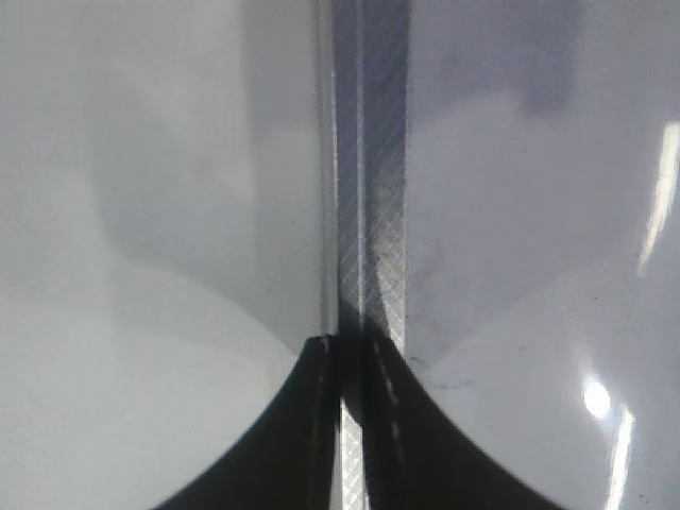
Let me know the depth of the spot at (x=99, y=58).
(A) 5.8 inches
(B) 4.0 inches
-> B
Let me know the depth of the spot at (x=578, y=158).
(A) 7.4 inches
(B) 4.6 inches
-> B
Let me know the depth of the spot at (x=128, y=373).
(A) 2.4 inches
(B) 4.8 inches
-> B
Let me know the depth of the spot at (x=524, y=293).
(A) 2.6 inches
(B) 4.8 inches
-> B
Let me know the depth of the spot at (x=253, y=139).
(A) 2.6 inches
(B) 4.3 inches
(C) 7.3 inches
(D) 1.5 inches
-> B
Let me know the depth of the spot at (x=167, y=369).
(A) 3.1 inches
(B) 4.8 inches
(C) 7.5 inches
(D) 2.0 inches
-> B
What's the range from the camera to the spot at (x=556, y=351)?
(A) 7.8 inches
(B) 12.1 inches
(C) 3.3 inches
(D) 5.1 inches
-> D
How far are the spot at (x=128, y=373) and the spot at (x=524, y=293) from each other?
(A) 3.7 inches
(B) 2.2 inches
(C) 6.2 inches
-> A
